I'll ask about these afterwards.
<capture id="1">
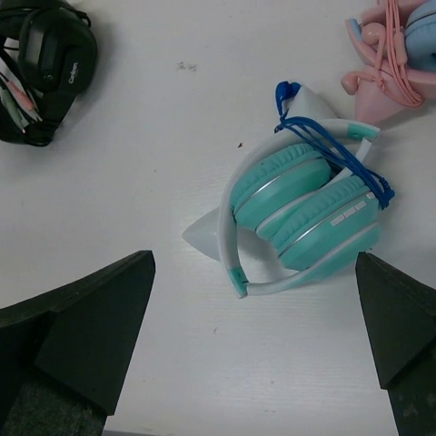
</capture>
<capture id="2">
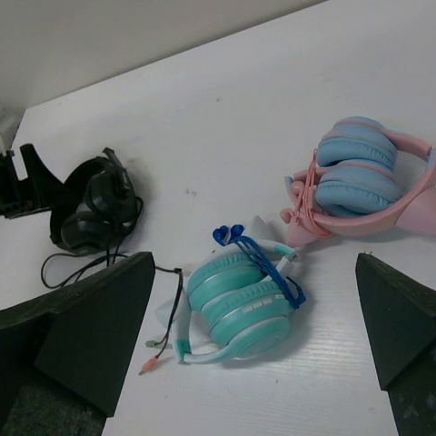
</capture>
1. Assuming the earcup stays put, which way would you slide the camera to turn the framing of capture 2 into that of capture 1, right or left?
Left.
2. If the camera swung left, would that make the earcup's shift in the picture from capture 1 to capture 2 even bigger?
No.
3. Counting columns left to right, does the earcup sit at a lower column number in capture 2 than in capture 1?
Yes.
